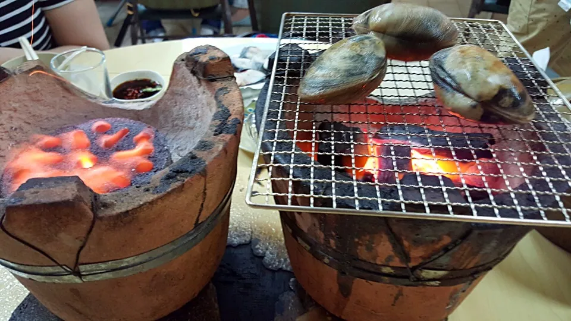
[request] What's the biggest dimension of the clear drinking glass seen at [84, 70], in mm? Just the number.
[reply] 80
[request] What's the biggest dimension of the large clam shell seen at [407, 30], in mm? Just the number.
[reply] 102
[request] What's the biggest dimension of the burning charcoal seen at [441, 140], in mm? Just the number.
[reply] 106
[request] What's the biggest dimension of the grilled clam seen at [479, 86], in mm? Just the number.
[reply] 101
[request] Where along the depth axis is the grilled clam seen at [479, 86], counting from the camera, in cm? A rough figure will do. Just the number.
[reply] 44
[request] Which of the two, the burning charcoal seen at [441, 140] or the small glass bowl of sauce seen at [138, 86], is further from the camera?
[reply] small glass bowl of sauce
